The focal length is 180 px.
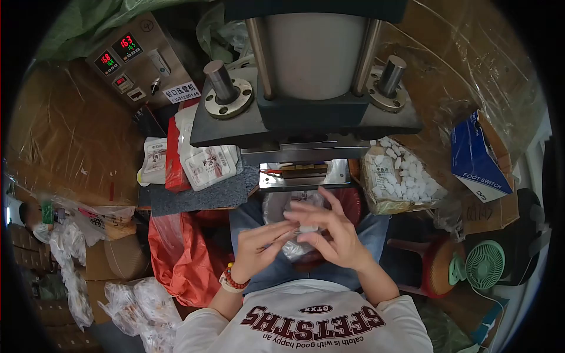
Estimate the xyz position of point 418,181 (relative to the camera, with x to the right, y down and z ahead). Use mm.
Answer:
(343, -2, 357)

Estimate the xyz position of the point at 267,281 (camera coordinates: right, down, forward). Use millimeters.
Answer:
(-38, 293, 481)

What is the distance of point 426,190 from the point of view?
0.33m

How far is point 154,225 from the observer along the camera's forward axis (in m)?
0.62

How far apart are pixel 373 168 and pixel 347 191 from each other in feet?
0.92

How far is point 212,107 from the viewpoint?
0.557ft

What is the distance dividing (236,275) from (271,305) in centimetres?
9.1

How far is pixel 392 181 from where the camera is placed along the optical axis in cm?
38.1

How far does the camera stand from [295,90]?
0.404 feet

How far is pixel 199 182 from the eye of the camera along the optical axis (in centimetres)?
43.8

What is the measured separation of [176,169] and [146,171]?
0.12 meters

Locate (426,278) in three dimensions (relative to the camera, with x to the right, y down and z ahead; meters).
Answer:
(0.661, 0.439, 0.532)

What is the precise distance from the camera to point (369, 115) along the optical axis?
156 millimetres

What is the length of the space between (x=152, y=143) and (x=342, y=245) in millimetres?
582

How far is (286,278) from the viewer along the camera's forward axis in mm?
504

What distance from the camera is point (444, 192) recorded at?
0.968 ft
